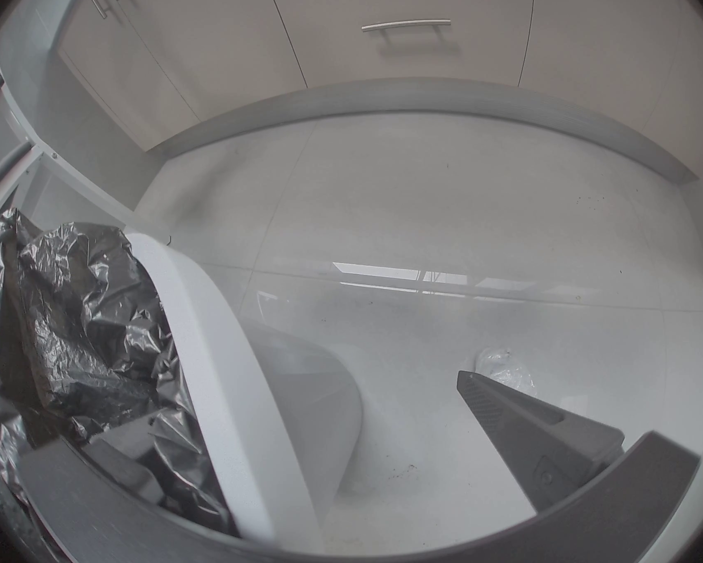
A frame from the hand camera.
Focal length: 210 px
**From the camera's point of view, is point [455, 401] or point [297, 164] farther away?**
point [297, 164]

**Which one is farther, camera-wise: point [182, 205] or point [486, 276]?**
point [182, 205]

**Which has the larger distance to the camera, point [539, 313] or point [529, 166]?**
point [529, 166]

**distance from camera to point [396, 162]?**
14.8 inches

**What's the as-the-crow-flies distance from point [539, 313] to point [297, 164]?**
20.9 inches

